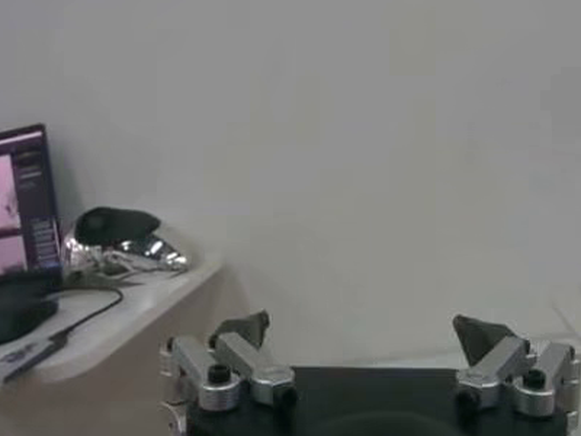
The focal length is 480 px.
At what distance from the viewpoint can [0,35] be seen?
2.671ft

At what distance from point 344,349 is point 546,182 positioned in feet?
1.297

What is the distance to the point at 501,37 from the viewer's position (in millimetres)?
622

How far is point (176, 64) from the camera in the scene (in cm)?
74.7

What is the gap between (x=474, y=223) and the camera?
26.52 inches

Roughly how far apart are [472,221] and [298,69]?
0.340m

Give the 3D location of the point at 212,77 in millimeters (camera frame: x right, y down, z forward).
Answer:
(-115, -212, 736)

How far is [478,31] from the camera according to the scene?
0.629 metres

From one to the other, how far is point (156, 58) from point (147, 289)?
35.3cm

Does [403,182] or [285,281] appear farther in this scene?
[285,281]

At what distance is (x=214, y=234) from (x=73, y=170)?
259 millimetres

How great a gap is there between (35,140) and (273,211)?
1.299 ft

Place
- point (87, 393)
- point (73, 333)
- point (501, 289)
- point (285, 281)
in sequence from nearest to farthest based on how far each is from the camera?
point (73, 333), point (501, 289), point (285, 281), point (87, 393)

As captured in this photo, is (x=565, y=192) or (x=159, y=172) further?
(x=159, y=172)

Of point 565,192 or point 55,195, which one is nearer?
point 565,192

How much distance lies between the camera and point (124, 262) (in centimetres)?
73.0

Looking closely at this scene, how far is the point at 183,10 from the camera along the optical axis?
73.0cm

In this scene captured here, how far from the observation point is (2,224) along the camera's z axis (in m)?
0.828

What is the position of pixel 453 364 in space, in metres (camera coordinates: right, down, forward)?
(0.237, 0.211, 0.672)

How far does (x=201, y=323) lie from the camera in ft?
2.659

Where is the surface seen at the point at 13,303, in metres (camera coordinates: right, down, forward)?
(-0.323, 0.099, 0.602)

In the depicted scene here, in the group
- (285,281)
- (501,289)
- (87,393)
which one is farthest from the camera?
(87,393)

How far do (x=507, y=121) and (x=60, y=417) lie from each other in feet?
2.990
